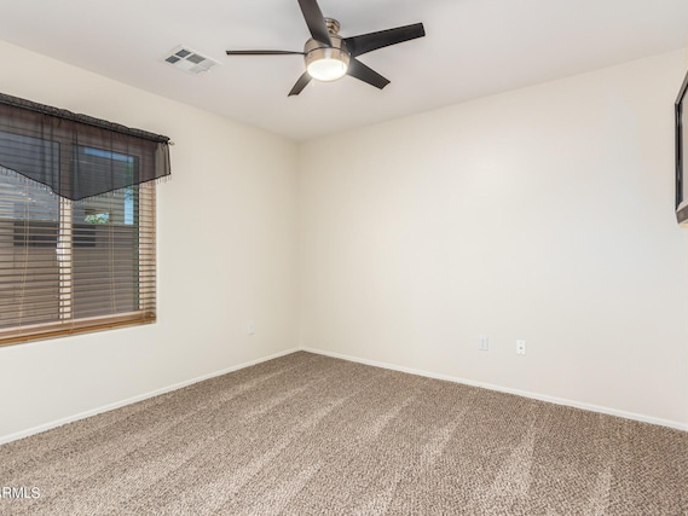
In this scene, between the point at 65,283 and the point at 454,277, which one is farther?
the point at 454,277

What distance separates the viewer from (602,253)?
272 cm

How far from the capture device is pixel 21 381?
7.81 feet

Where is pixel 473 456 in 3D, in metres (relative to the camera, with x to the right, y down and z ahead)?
(0.74, 1.13, 2.15)

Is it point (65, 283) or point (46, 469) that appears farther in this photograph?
point (65, 283)

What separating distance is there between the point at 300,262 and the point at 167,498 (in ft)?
9.64

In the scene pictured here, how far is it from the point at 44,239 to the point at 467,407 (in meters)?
3.19

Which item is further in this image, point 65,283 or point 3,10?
point 65,283

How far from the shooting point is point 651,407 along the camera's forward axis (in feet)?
8.45

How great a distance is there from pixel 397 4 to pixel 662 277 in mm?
2425

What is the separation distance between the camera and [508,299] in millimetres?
3121

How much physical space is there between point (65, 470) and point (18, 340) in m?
0.93

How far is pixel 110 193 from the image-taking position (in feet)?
9.43

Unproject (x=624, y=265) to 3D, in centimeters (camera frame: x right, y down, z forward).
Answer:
(196, 5, 264)

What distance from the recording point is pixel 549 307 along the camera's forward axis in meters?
2.94

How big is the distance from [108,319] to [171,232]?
836mm

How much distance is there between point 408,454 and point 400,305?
1.69 meters

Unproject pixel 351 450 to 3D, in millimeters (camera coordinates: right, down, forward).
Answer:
(44, 1137, 2227)

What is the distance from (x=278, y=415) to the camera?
8.85 feet

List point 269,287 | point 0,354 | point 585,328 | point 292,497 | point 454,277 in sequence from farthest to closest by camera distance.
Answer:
point 269,287 > point 454,277 > point 585,328 > point 0,354 > point 292,497

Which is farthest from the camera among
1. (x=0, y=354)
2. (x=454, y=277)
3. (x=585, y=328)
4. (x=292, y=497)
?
(x=454, y=277)

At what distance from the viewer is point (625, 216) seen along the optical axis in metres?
2.63

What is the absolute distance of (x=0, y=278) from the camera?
2.33 metres
